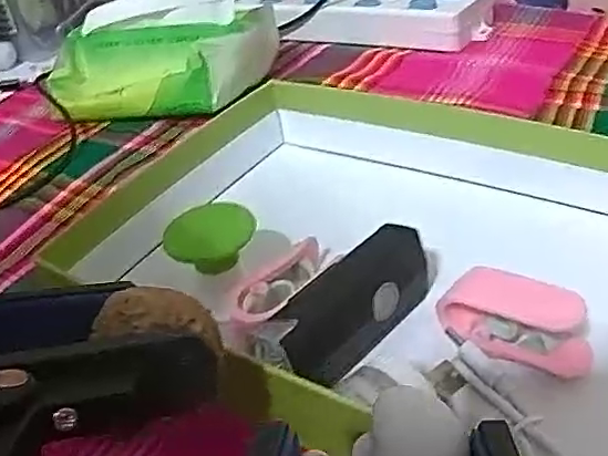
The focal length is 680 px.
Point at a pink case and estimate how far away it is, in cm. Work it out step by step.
Location: (487, 294)
Edge pixels: (507, 360), (530, 279)
Size in the image = √((530 - 507)² + (360 - 279)²) = 84 px
Actual size ≈ 2.6 cm
Depth = focal length × actual size / size in the image = 680 × 2.6 / 84 = 21.0 cm
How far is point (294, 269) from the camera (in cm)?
23.7
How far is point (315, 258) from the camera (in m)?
0.249
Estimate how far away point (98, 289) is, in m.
0.162
